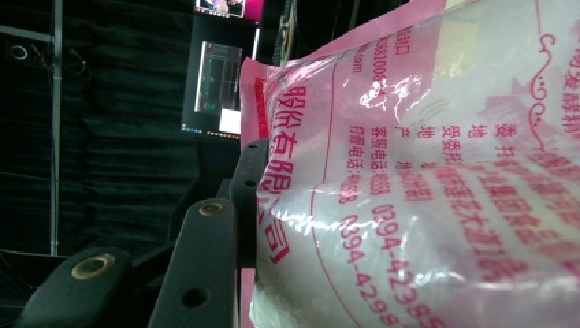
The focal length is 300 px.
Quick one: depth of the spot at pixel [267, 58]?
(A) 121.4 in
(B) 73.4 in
(B) 73.4 in
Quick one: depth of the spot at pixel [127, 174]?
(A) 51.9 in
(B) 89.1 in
(B) 89.1 in
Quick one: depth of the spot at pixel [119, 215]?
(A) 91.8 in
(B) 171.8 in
(A) 91.8 in
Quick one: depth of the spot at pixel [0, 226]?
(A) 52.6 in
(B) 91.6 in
(B) 91.6 in
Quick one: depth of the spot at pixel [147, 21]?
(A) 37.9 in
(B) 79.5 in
(B) 79.5 in
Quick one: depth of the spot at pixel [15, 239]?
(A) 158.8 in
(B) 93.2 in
(B) 93.2 in
